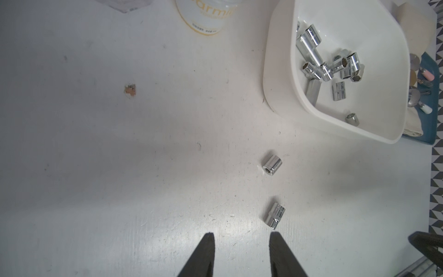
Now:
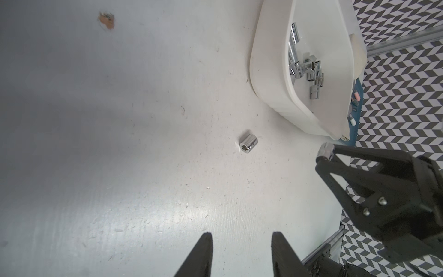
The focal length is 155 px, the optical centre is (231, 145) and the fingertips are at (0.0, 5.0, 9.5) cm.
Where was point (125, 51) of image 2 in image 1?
[145, 110]
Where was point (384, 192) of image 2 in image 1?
out of view
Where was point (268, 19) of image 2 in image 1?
[273, 35]
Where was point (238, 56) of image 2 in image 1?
[250, 80]
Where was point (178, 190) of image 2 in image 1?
[202, 221]
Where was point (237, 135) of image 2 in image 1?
[258, 158]
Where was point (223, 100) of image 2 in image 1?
[238, 126]
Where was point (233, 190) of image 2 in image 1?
[261, 216]
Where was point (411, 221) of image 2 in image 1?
out of view
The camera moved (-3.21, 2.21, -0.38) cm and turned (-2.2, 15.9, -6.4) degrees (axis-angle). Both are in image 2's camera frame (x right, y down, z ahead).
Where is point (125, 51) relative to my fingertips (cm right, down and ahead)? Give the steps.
Match in image 1: (145, 110)
Lens distortion: small
With the camera's turn undone = (145, 110) rotated by (2.2, -15.9, 6.4) degrees = (81, 80)
Disparity in x = 81 − 125 = -44 px
Pixels from centre = 81 − 231 = -150 px
Depth = (focal length × move right − pixels from centre × move ahead) / disparity = (155 × (-3.21) − (-150) × (-0.38)) / (-44) = (-497.55 − 57) / (-44) = -554.55 / (-44) = 12.6 cm
Right of the camera ≈ -8.6 cm
Down from the camera ≈ -7.2 cm
From the fingertips = (right, down, depth) − fingertips = (-8.6, -7.2, 12.6) − (0.0, 5.0, 9.5) = (-8.6, -12.2, 3.1) cm
Between the fingers? no
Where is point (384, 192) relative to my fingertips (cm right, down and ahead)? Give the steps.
Match in image 1: out of view, so can't triangulate
Estimated depth ≈ 14.4 cm
Right of the camera ≈ 14.3 cm
Down from the camera ≈ 4.0 cm
From the fingertips = (right, down, depth) − fingertips = (14.3, 4.0, 14.4) − (0.0, 5.0, 9.5) = (14.3, -1.0, 4.9) cm
Between the fingers? no
